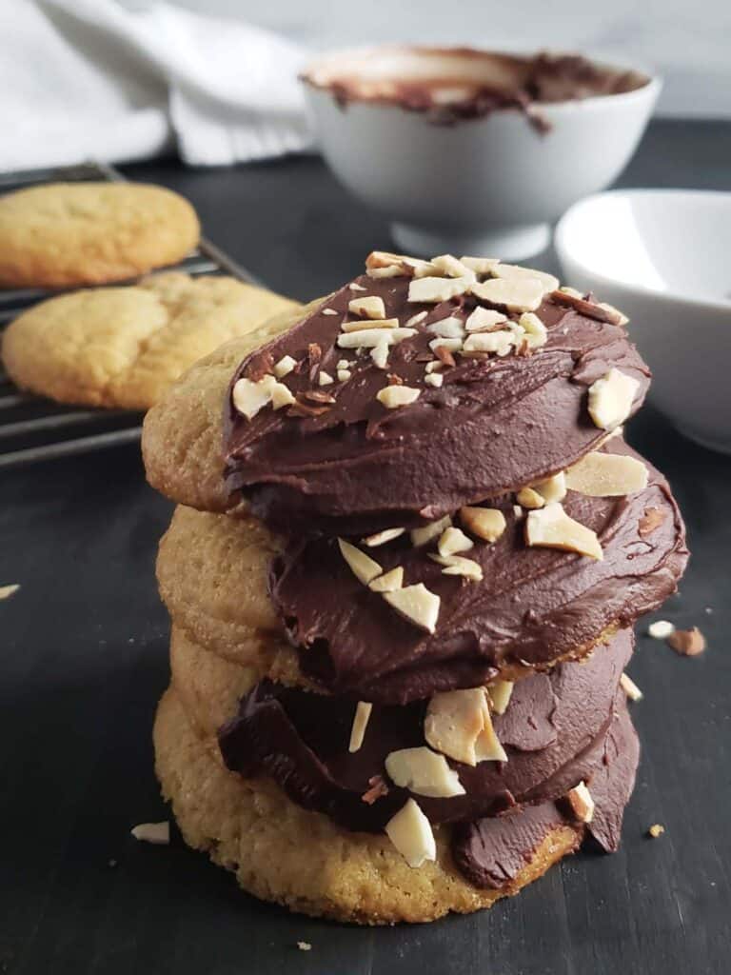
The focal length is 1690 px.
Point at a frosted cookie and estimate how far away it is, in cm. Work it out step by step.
Pixel: (329, 849)
Edges: (166, 797), (517, 890)
Span in pixels = √((517 - 166)² + (890 - 797)²) = 363 px
Physical span ≈ 5.6 cm
Distance from the camera = focal length × physical span / span in pixels = 1690 × 5.6 / 363 = 26.1 cm
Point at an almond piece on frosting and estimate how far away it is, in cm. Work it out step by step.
Pixel: (463, 726)
Edges: (434, 695), (494, 761)
Span in pixels = √((494 - 434)² + (761 - 695)²) = 89 px
Physical span ≈ 1.3 cm
Distance from the camera = focal length × physical span / span in pixels = 1690 × 1.3 / 89 = 24.7 cm
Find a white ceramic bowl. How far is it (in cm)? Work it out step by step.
Pixel: (472, 159)
Edges: (323, 148), (618, 170)
Span in pixels = √((618 - 323)² + (170 - 148)²) = 296 px
Physical span ≈ 8.0 cm
Distance from the camera = focal length × physical span / span in pixels = 1690 × 8.0 / 296 = 45.7 cm
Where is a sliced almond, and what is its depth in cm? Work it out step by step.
Pixel: (607, 475)
Edges: (566, 476), (647, 474)
Span in pixels = √((647 - 566)² + (476 - 474)²) = 81 px
Physical span ≈ 1.2 cm
Distance from the camera = focal length × physical span / span in pixels = 1690 × 1.2 / 81 = 25.0 cm
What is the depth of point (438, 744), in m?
0.24
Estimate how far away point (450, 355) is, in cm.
24.4
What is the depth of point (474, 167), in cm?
44.7
